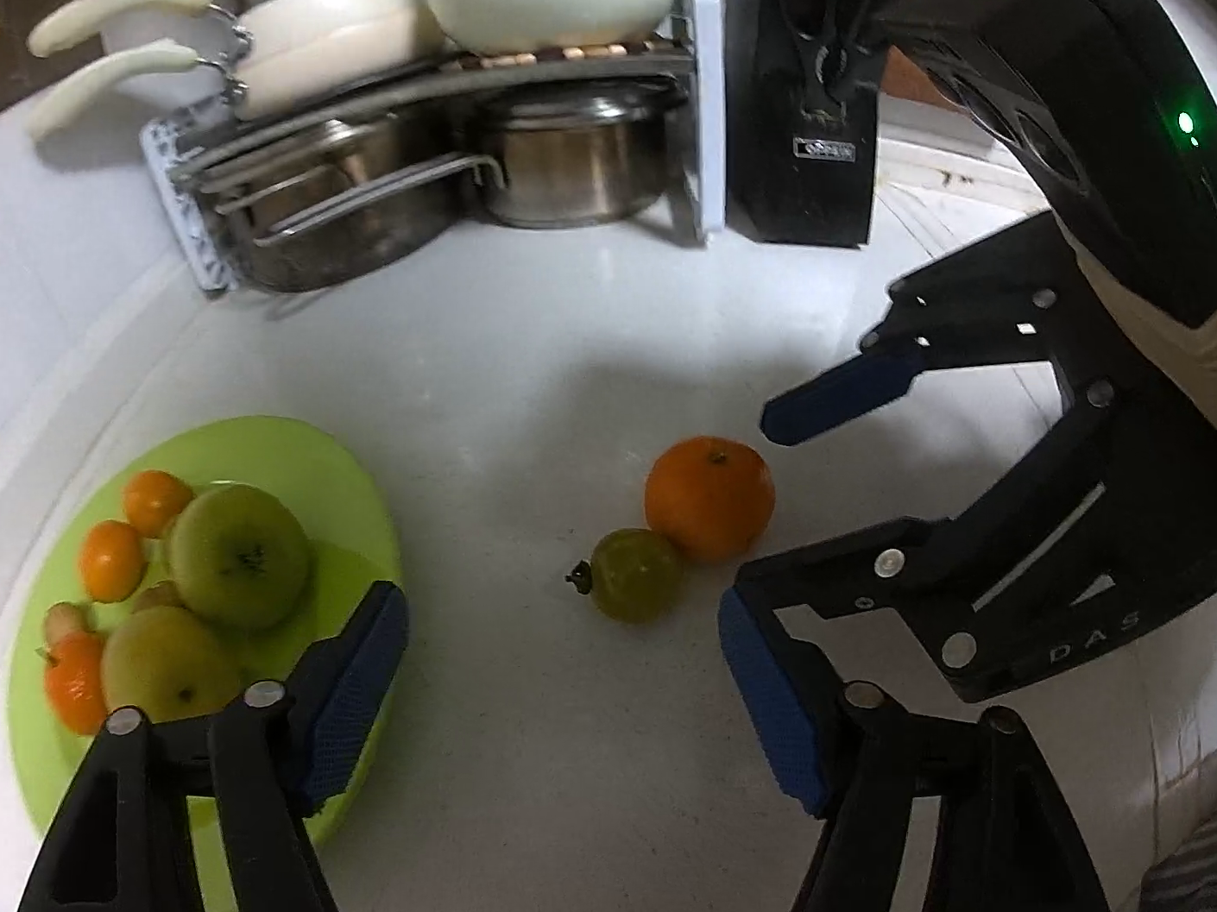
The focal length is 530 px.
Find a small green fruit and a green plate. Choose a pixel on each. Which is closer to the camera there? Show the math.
Small green fruit: at (636, 574), depth ≈ 14.5 cm
Green plate: at (362, 487), depth ≈ 18.2 cm
Compare the depths: 14.5 < 18.2
Closer: small green fruit
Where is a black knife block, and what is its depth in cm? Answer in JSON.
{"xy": [803, 125], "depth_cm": 25.7}
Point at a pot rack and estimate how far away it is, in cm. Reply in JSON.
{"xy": [431, 125], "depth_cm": 31.3}
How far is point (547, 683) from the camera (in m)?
0.147
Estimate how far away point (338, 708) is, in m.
0.076
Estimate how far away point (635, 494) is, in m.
0.192
